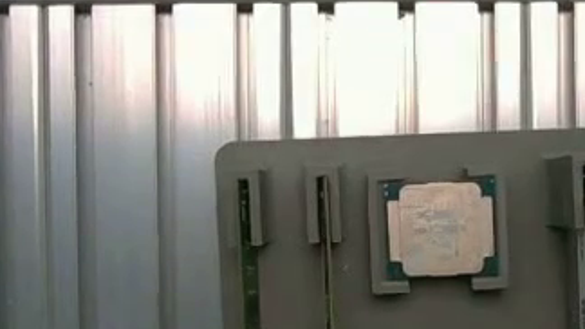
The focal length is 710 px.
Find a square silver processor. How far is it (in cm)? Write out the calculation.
Location: (437, 219)
Edge pixels: (389, 231), (494, 227)
Size in pixels = √((494 - 389)² + (231 - 227)²) = 105 px
Physical size ≈ 4.9 cm
Distance = focal length · physical size / size in pixels = 710 · 4.9 / 105 = 33.1 cm
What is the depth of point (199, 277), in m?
0.348
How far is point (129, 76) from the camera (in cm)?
34.8
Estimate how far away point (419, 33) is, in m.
0.351
